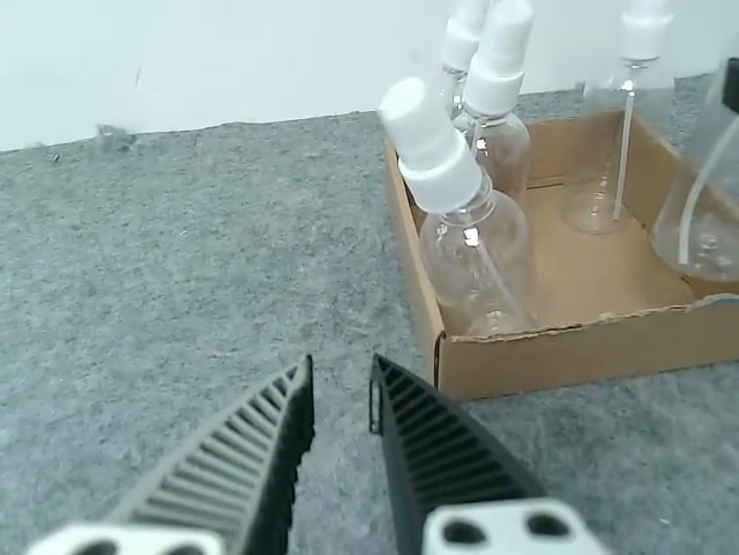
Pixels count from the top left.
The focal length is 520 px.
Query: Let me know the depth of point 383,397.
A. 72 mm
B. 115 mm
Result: B
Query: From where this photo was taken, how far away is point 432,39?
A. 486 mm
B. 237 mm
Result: A
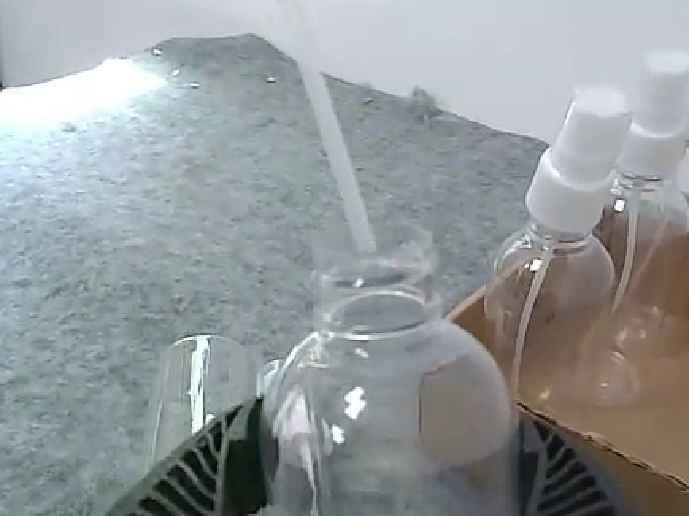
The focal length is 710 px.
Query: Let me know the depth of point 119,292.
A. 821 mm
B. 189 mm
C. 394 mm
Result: C
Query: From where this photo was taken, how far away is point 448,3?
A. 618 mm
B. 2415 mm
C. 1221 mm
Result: A
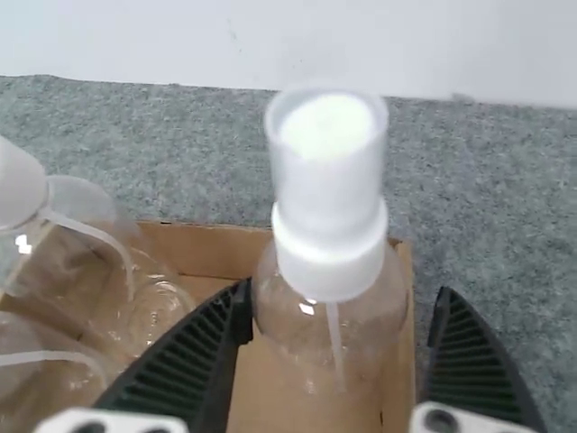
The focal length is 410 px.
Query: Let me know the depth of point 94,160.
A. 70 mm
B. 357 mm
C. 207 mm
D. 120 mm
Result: B
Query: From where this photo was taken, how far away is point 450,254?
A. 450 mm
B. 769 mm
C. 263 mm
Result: C
